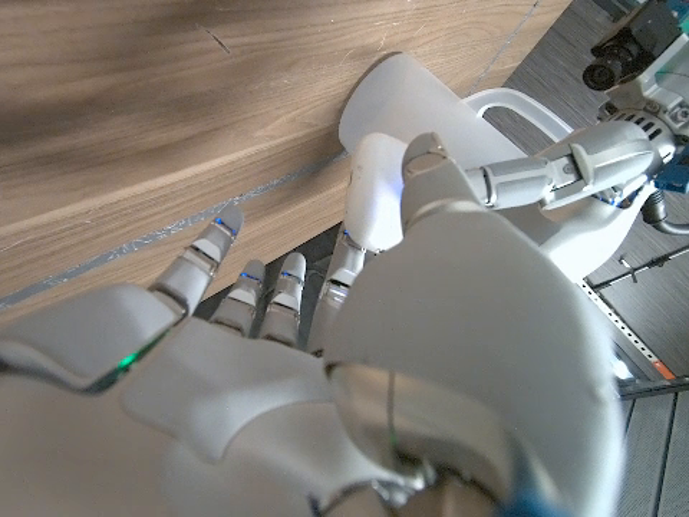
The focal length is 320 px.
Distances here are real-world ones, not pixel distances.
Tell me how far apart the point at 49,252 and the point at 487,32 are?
700 mm

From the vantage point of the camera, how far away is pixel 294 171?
0.468 m

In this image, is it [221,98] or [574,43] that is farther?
[574,43]

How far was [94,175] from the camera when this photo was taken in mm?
237

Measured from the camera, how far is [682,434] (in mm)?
1817

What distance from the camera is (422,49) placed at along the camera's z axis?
474 millimetres

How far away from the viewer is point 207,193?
1.177ft

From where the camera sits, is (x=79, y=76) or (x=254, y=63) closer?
(x=79, y=76)

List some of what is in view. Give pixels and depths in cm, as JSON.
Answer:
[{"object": "white case", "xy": [392, 112], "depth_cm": 41.0}]

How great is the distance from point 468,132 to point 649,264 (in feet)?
6.288

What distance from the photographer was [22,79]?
0.163 meters

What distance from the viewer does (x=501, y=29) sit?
24.85 inches

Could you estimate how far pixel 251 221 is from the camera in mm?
489

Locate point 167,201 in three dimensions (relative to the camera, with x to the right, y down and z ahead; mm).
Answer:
(-189, -56, 318)

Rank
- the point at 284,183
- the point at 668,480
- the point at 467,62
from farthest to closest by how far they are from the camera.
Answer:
the point at 668,480 → the point at 467,62 → the point at 284,183

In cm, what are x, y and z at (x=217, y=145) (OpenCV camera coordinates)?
(-13.0, -10.6, 31.4)

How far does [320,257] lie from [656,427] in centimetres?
223.6

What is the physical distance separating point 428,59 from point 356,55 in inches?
7.37
